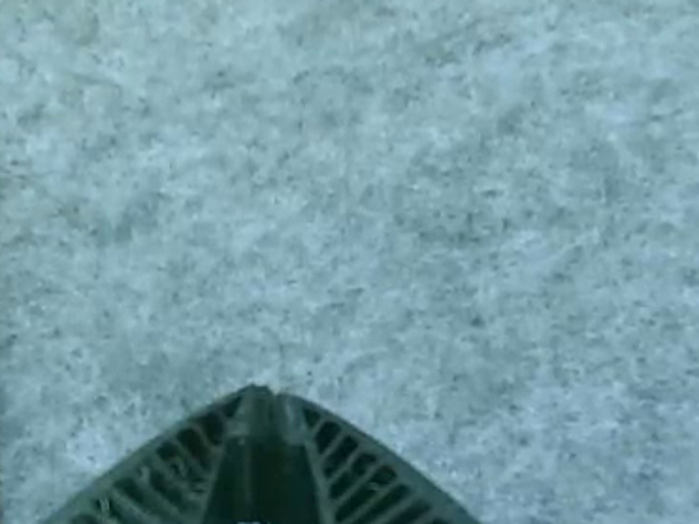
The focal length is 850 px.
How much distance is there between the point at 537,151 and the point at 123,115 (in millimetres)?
89

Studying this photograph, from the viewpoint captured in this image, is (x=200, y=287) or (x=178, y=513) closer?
(x=178, y=513)

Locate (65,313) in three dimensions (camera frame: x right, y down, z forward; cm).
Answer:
(-5.7, 1.0, 17.0)

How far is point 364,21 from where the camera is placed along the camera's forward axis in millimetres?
187

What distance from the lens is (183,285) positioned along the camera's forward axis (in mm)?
169

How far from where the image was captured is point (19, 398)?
0.16 metres

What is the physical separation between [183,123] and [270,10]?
0.03 meters

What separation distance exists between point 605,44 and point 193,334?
0.10 metres

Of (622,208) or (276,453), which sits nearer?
(276,453)

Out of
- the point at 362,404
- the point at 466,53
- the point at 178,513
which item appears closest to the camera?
the point at 178,513

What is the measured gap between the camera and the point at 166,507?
0.10 metres

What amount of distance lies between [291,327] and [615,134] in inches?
2.92

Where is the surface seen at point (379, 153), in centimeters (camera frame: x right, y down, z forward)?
(0.6, -2.2, 17.4)

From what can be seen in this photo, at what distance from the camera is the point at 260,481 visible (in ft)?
0.38

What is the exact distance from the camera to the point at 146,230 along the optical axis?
174mm

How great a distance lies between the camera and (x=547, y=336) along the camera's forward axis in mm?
157

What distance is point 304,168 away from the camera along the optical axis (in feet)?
0.57

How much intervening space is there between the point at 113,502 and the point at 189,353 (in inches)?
2.54

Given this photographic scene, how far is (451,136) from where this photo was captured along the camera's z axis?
173 mm

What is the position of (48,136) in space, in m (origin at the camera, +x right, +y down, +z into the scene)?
(-0.067, -0.028, 0.186)

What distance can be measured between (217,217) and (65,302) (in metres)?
0.04

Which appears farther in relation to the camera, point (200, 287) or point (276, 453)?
point (200, 287)

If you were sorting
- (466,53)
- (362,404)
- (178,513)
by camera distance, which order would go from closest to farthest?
(178,513) → (362,404) → (466,53)
